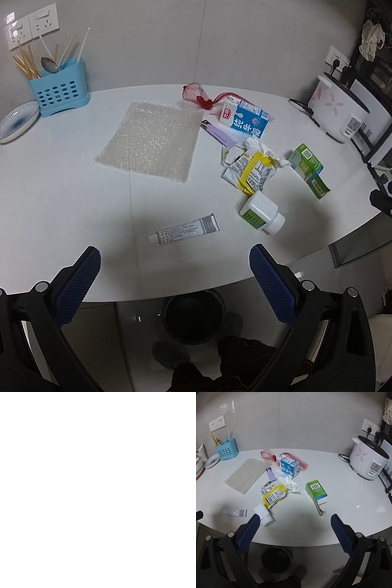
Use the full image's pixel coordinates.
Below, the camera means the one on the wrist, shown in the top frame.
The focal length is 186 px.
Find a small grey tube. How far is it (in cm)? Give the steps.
Position in the image: (185, 230)
Edges: (151, 243), (217, 221)
Size in the image = √((217 - 151)² + (243 - 221)²) = 70 px
Real size ≈ 10.7 cm
Distance from the camera = focal length × real size / size in the image = 186 × 10.7 / 70 = 28.4 cm
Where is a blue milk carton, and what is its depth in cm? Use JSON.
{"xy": [247, 118], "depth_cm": 37.0}
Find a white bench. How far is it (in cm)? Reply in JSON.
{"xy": [25, 211], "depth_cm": 26.6}
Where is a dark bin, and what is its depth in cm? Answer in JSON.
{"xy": [194, 320], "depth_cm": 85.9}
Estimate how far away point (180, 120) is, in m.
0.406
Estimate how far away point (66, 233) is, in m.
0.257
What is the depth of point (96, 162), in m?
0.328
